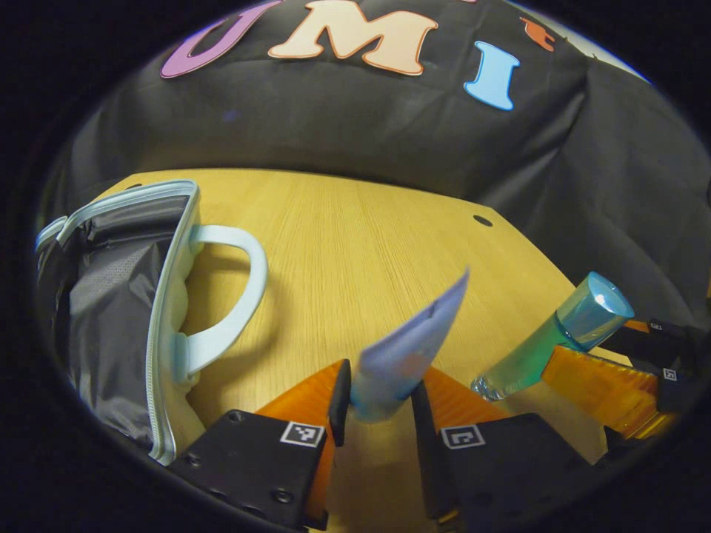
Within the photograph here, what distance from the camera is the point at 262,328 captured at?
172 mm

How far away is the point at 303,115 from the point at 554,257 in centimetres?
71.6

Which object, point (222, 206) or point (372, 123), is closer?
point (222, 206)

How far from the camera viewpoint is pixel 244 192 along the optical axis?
368 mm

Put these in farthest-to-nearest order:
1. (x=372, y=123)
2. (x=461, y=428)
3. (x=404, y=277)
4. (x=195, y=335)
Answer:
(x=372, y=123) → (x=404, y=277) → (x=195, y=335) → (x=461, y=428)

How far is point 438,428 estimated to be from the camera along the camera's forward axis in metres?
0.063

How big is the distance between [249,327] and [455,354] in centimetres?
17.5

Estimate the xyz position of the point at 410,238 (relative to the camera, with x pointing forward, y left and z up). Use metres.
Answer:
(0.336, -0.080, 0.046)

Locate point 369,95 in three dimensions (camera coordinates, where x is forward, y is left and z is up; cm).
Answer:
(37.8, -1.3, 41.3)

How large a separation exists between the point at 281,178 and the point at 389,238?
0.294m

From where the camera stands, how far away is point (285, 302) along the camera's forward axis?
0.198m

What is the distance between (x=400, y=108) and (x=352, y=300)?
47.8 cm

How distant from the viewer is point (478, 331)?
208 mm

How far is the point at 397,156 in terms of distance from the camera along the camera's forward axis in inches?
19.39

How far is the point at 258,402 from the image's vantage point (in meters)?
0.124

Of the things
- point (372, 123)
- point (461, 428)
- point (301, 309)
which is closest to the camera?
point (461, 428)

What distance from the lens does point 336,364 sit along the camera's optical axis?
5.00 inches

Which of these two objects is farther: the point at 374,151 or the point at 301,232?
the point at 374,151

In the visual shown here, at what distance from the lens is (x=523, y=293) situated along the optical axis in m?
0.279

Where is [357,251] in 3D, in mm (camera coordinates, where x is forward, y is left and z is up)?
(283, -2, 21)

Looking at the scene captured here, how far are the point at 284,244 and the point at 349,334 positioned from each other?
0.144 m

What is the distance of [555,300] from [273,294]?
408mm
